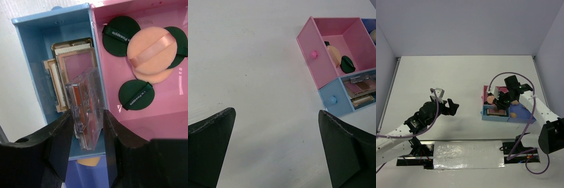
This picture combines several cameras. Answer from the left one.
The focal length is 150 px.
I need the actual distance from point (54, 99) to point (166, 19), not the on-screen one.
Answer:
Going straight from point (54, 99) to point (166, 19) covers 7.2 inches.
How long would a straight line from point (91, 9) to point (126, 79) be?
Answer:
Going straight from point (91, 9) to point (126, 79) covers 4.6 inches.
i need the depth for point (67, 52)
Answer:
The depth of point (67, 52) is 6.9 inches.
Taking depth into account, what's the distance between point (14, 82) and point (67, 52)?
Answer:
Straight-line distance, point (14, 82) to point (67, 52): 4.6 inches.
What is the depth value of point (166, 19)?
Answer:
The distance from the camera to point (166, 19) comes out to 7.9 inches.
Need depth of point (91, 9) from the camera.
Answer:
In camera coordinates, point (91, 9) has a depth of 5.4 inches.
